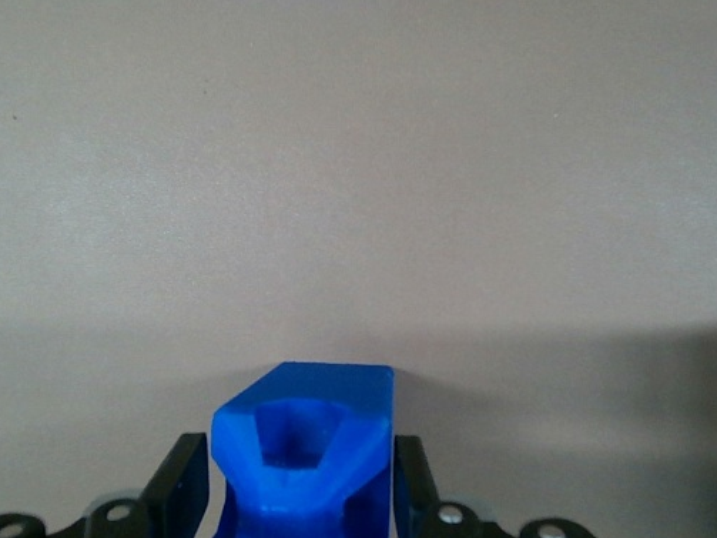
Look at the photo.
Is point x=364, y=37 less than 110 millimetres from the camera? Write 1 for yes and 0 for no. 0
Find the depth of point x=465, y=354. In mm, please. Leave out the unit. 213
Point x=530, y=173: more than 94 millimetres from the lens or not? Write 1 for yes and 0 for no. 1
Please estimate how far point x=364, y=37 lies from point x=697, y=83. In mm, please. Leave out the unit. 129
